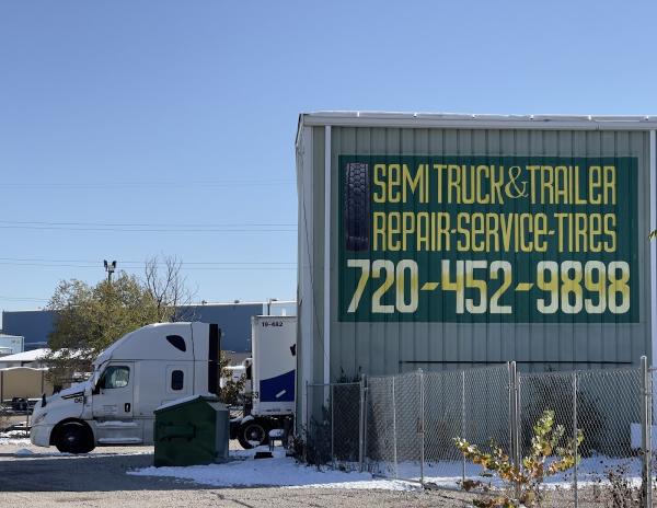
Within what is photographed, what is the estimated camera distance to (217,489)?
703 inches

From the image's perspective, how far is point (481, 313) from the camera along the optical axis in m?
23.2

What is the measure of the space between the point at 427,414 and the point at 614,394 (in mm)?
3759

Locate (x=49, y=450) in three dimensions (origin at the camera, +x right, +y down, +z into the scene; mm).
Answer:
(-7413, 5228, 30828)

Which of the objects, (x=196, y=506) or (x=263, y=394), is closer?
(x=196, y=506)

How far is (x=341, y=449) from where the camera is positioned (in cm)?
2184

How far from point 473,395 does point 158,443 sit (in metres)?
6.25

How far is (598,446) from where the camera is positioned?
73.8 feet

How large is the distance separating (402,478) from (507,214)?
22.9ft

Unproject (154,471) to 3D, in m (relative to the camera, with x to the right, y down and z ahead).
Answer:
(-3.22, 4.03, 21.48)

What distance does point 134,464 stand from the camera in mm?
23547

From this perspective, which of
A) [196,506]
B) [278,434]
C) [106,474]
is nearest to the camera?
[196,506]

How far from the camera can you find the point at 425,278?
76.2 ft

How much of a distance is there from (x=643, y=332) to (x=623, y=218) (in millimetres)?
2313

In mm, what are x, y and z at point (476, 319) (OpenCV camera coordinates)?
(2971, 1304, 23203)

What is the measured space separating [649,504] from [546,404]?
35.2 feet

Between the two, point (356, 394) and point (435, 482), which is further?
point (356, 394)

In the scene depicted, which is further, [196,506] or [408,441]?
[408,441]

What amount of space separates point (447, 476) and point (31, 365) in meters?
56.7

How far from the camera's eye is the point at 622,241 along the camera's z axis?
2327 centimetres

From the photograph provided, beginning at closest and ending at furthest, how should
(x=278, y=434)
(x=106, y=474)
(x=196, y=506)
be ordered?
1. (x=196, y=506)
2. (x=106, y=474)
3. (x=278, y=434)

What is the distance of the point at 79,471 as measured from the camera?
21953mm

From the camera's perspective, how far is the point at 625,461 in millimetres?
19266
